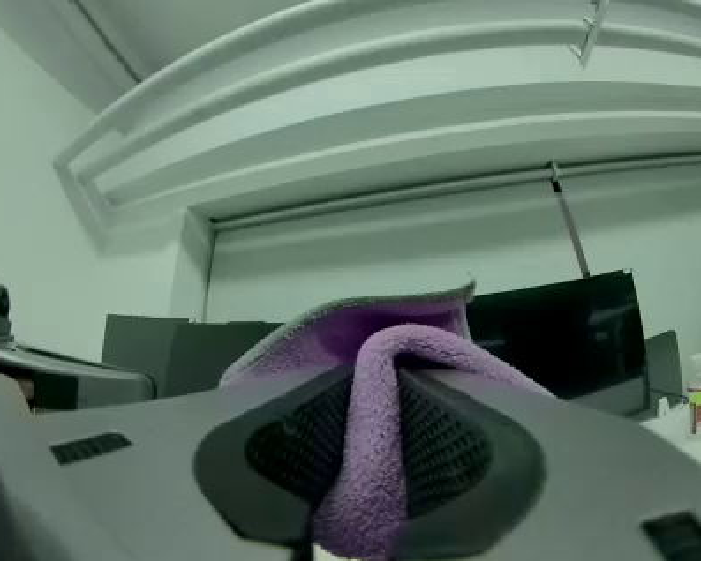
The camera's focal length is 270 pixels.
Checking: how far is the cloth at pixel (376, 454) from my camera right now? It's roughly 4.1 in from the lens.
In this picture, how far from the camera is the dark monitor at pixel (565, 329)? 20.8 in from the camera.
How far off is the surface at (265, 332) from whoever took this picture? I'd estimate 27.9 in.
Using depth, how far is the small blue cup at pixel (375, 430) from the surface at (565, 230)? I don't see any small blue cup in this image.
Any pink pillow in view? No
For the log: distance between the surface at (339, 373) and the surface at (263, 157)? Best guess: 52.7 in.
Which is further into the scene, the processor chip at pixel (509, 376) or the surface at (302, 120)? I'd need a view that shows the processor chip, and this one doesn't.
